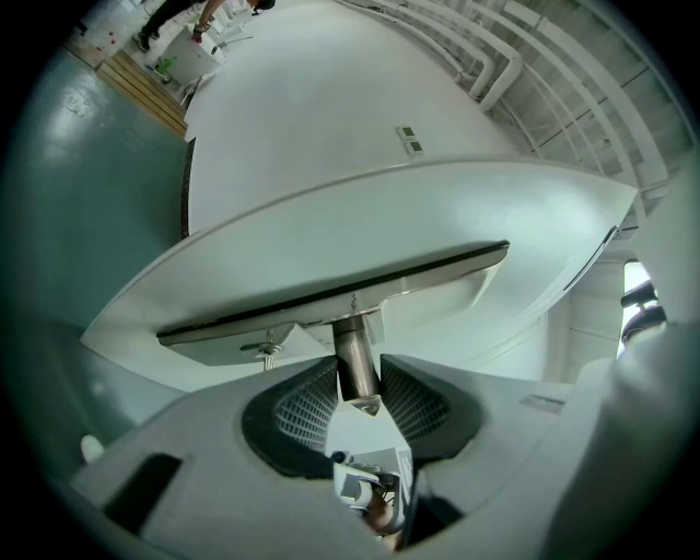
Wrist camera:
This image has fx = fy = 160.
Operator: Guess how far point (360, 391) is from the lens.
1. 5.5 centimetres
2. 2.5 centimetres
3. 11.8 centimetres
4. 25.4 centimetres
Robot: 3
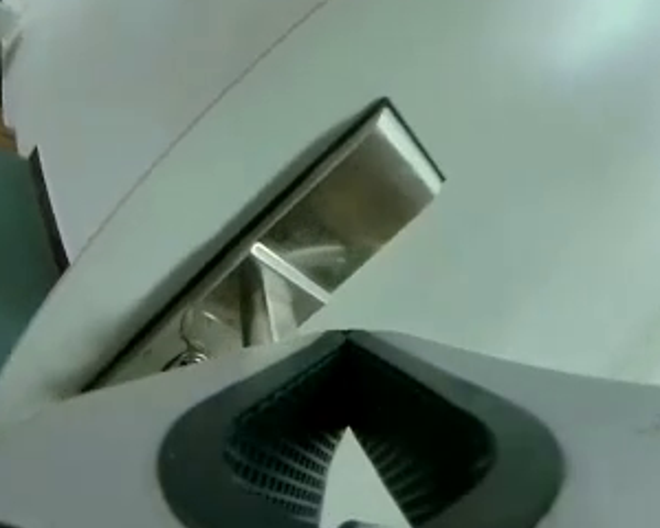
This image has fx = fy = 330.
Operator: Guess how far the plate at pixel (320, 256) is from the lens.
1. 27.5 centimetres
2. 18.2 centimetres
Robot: 2
